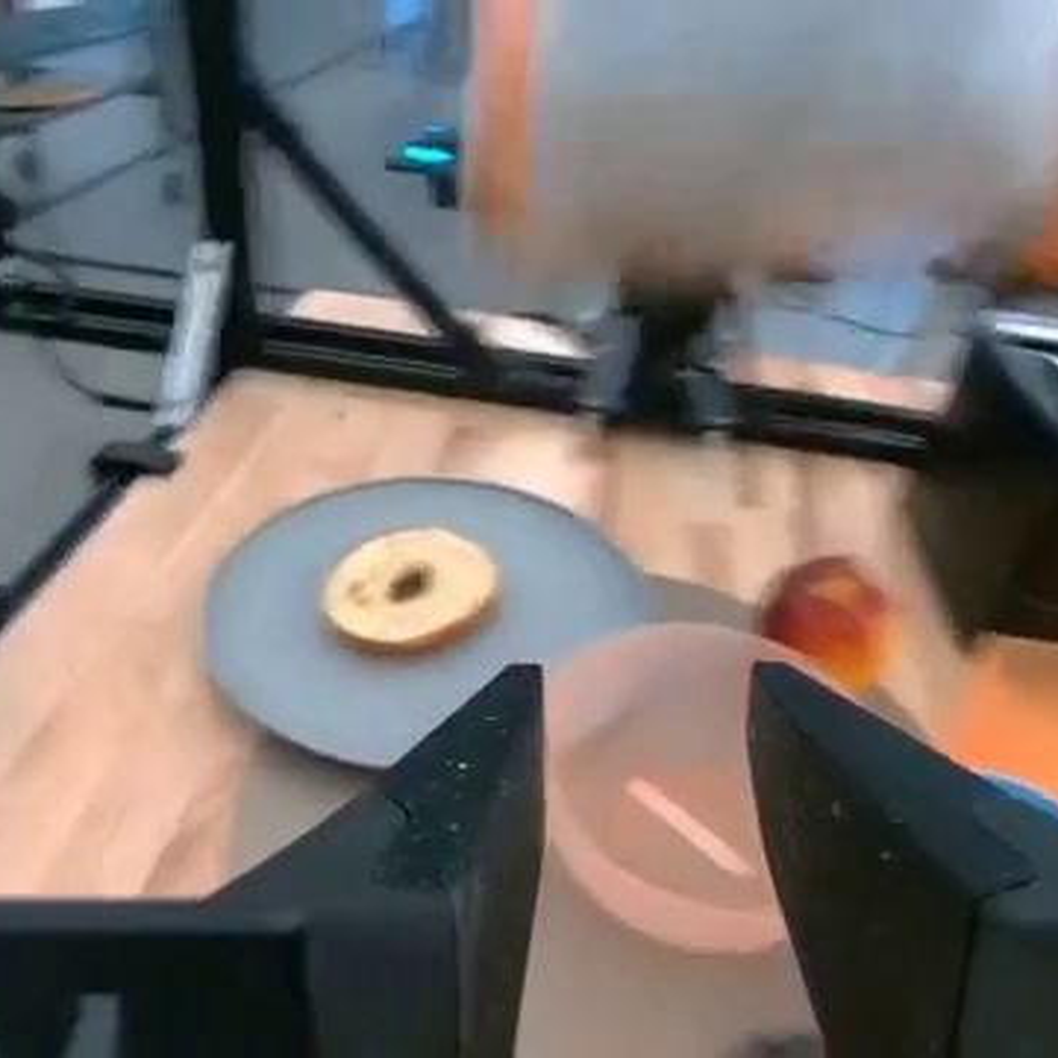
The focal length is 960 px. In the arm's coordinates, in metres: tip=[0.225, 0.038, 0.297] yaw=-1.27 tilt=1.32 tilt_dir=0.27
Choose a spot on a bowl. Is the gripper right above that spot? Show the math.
Bowl: pixel (645, 809)
Where the gripper would land: below the image
Offset right in the image ≈ 0.065 m
Offset up in the image ≈ 0.239 m
Image right, in the arm's axes = (cos(yaw), sin(yaw)) = (cos(-1.27), sin(-1.27)) = (0.296, -0.955)
Image up, in the arm's axes = (-sin(yaw), cos(yaw)) = (0.955, 0.296)
Move = offset right * image right + offset up * image up = 0.065 * (0.296, -0.955) + 0.239 * (0.955, 0.296) = (0.247, 0.009) m
New position = tip + move = (0.225, 0.038) + (0.247, 0.009) = (0.472, 0.047) m
Length of the move = sqrt(0.247^2 + 0.009^2) = 0.247 m
Lined up (within 0.02 m)? 0.247 >= 0.02, so no
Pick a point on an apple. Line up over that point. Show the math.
Apple: pixel (827, 612)
Where the gripper would land: below the image
Offset right in the image ≈ 0.157 m
Offset up in the image ≈ 0.322 m
Image right, in the arm's axes = (cos(yaw), sin(yaw)) = (cos(-1.27), sin(-1.27)) = (0.296, -0.955)
Image up, in the arm's axes = (-sin(yaw), cos(yaw)) = (0.955, 0.296)
Move = offset right * image right + offset up * image up = 0.157 * (0.296, -0.955) + 0.322 * (0.955, 0.296) = (0.354, -0.055) m
New position = tip + move = (0.225, 0.038) + (0.354, -0.055) = (0.579, -0.017) m
Length of the move = sqrt(0.354^2 + (-0.055)^2) = 0.358 m
Already lined up (within 0.02 m)? 0.358 >= 0.02, so no
